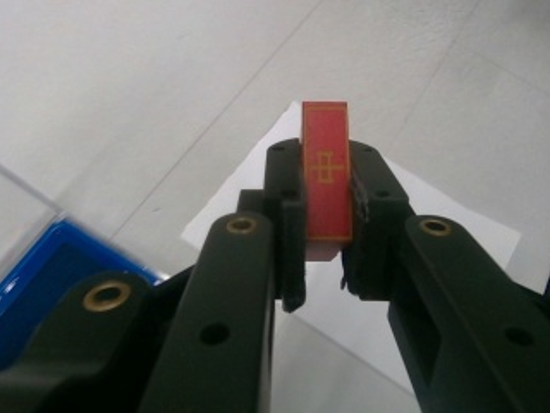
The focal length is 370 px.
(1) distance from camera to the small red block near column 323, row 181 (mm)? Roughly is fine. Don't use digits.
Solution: ninety millimetres
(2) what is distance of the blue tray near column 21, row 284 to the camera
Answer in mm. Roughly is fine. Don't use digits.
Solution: one hundred fifty-nine millimetres
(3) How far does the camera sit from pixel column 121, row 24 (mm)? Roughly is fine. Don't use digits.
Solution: two hundred thirty-four millimetres
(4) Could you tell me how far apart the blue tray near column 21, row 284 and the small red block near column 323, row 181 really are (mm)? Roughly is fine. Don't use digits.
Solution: one hundred forty-one millimetres
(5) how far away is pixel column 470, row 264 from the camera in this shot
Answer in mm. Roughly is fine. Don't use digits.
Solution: fifty-nine millimetres
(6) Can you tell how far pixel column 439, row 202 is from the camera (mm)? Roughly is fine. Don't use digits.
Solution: two hundred four millimetres
